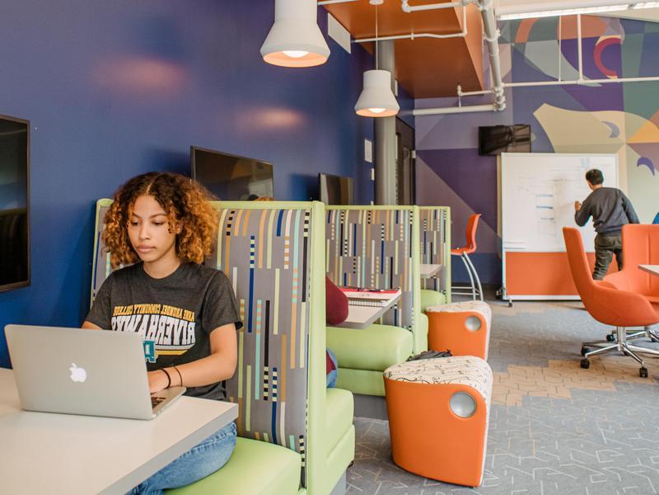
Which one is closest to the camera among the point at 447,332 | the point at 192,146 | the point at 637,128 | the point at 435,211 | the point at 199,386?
the point at 199,386

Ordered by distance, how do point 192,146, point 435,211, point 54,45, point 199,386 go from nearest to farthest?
point 199,386, point 54,45, point 192,146, point 435,211

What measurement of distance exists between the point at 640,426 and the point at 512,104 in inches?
261

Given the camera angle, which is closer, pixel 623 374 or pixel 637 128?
pixel 623 374

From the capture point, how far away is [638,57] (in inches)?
340

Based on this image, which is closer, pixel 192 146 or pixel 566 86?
pixel 192 146

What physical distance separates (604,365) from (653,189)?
16.5 ft

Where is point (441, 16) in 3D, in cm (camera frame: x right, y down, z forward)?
(95, -196, 506)

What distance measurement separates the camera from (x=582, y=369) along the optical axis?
450cm

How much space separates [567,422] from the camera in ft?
10.9

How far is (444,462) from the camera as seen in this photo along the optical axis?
2.55 meters

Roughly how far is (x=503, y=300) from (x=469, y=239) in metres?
1.06

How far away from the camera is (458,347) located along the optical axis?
160 inches

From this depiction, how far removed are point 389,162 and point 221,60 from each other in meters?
3.14

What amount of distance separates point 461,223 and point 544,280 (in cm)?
165

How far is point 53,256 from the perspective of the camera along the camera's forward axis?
224 centimetres

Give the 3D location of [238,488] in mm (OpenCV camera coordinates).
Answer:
(-222, 586, 1432)

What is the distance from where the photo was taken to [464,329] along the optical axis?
4.03 metres

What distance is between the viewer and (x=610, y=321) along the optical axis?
14.6 ft

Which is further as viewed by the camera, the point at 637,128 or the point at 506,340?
the point at 637,128

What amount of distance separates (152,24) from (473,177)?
6989mm

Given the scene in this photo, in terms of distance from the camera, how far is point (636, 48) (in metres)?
8.68

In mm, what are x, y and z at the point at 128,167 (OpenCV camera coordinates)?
(-938, -371, 2729)
